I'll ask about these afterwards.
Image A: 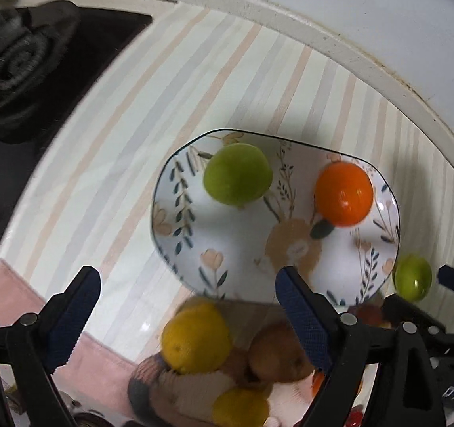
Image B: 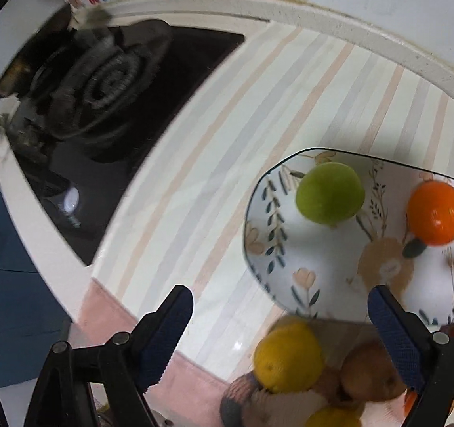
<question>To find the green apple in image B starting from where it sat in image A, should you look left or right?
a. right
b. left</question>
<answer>a</answer>
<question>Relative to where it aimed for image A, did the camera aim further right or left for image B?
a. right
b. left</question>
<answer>b</answer>
